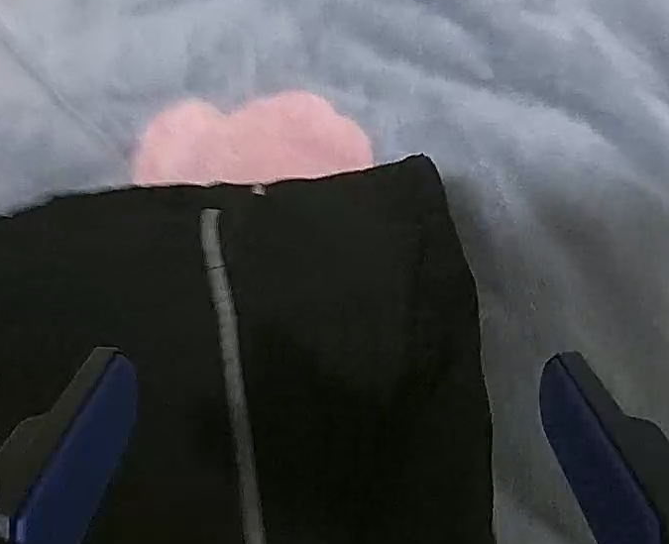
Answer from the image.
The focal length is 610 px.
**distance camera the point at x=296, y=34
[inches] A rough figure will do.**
12

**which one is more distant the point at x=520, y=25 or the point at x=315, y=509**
point at x=520, y=25

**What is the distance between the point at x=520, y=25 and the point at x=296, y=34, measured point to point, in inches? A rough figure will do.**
4

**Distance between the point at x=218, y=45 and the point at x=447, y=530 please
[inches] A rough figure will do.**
10

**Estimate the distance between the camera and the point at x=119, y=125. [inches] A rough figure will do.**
12

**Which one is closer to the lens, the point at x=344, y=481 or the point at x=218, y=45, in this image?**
point at x=344, y=481

